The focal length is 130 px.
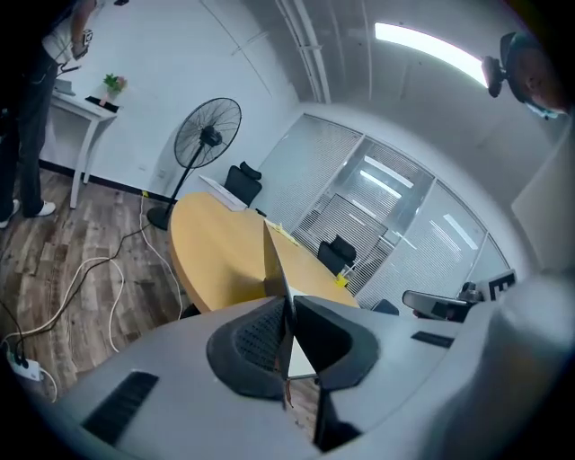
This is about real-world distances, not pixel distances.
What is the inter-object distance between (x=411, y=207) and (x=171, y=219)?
194.5 centimetres

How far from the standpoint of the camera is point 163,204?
1333 mm

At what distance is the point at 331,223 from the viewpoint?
5.067 ft

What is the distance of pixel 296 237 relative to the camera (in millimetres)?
1675

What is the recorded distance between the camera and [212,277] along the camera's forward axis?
210 millimetres

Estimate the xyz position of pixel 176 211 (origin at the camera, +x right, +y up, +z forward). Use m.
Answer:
(-0.279, 0.044, 0.283)

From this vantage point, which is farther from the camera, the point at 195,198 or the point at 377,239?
the point at 377,239

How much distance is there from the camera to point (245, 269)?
0.304 meters

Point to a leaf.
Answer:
(275, 263)

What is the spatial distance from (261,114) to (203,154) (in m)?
1.108

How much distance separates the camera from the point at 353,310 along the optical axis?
7.1 centimetres

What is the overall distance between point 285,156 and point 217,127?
3.424 feet

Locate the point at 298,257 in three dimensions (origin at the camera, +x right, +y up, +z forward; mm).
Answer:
(59, -151, 709)

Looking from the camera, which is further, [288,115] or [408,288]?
[288,115]

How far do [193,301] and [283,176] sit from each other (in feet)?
6.134

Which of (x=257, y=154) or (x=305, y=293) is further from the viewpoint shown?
(x=257, y=154)

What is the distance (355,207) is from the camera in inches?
57.75

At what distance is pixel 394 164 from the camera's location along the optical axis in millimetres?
1324
